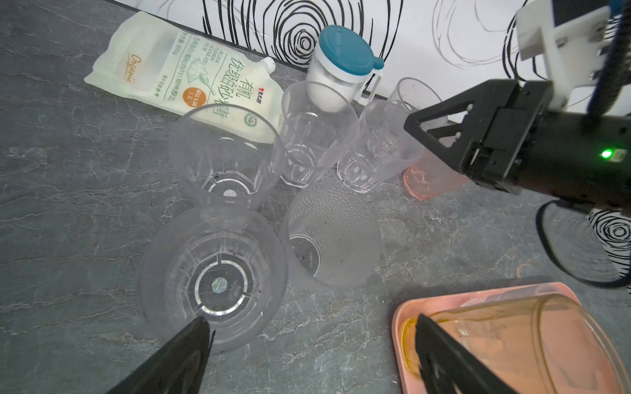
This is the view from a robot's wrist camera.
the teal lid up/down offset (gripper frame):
Up 0.127 meters
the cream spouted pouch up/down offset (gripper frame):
Up 0.104 meters
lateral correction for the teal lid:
Right
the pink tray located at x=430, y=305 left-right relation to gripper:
Right
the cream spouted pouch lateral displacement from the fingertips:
Left 0.179 meters
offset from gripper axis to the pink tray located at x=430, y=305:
Right 0.149 meters, then down 0.147 meters
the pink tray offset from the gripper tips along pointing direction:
0.129 meters
